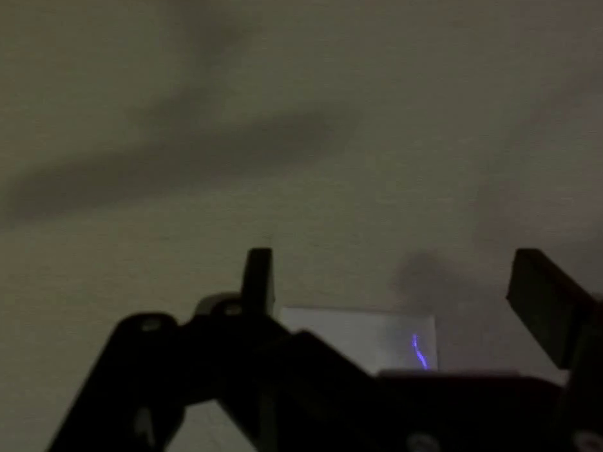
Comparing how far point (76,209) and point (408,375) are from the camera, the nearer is point (408,375).
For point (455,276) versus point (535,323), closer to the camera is point (535,323).
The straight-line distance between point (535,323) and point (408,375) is seven centimetres.
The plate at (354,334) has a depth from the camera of twenty-four centimetres.
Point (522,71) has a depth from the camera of thirty centimetres.
